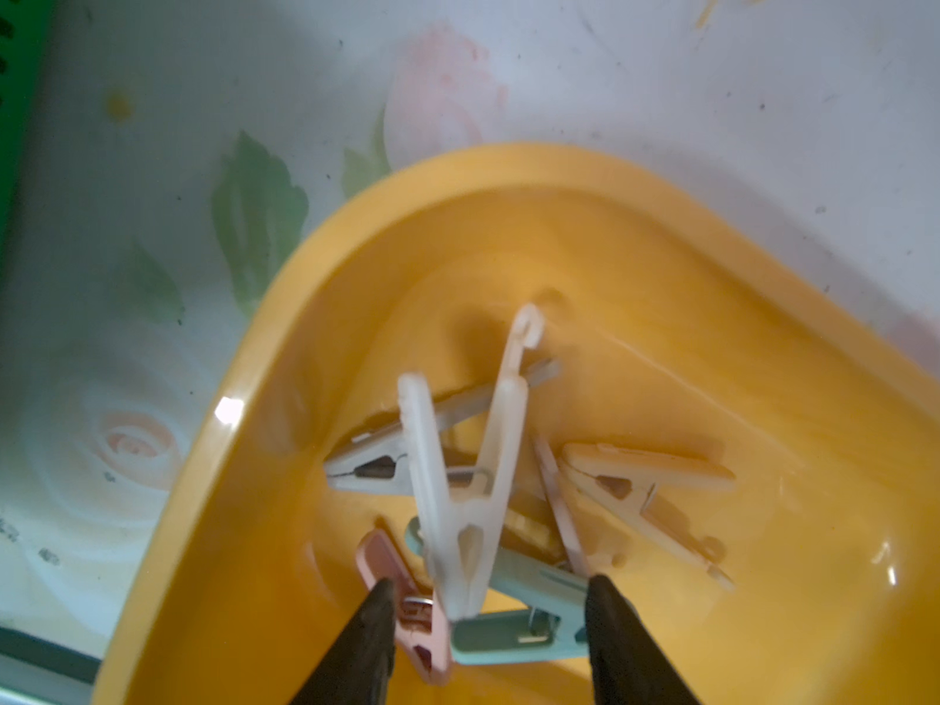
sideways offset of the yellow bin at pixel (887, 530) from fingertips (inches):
right by 5.8
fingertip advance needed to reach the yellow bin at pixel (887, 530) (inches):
1.8
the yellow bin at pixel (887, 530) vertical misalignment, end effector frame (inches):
down by 1.1
